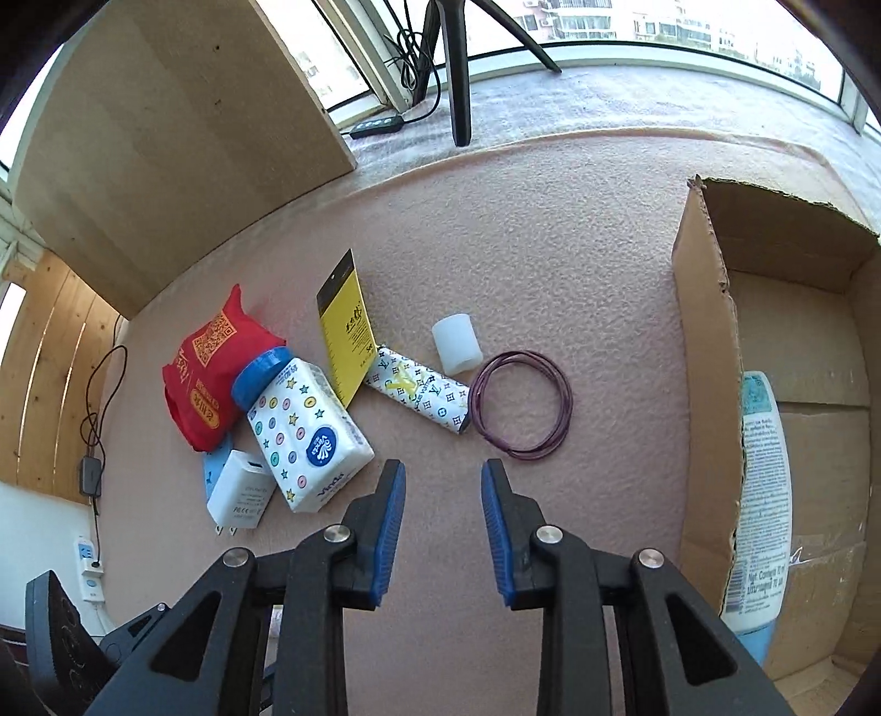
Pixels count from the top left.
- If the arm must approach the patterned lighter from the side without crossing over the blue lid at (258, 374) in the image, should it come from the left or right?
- Right.
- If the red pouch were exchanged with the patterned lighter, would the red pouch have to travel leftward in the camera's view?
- No.
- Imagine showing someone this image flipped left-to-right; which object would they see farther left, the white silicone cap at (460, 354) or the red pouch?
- The white silicone cap.
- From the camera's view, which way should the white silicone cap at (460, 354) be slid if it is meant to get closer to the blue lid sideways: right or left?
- Left.
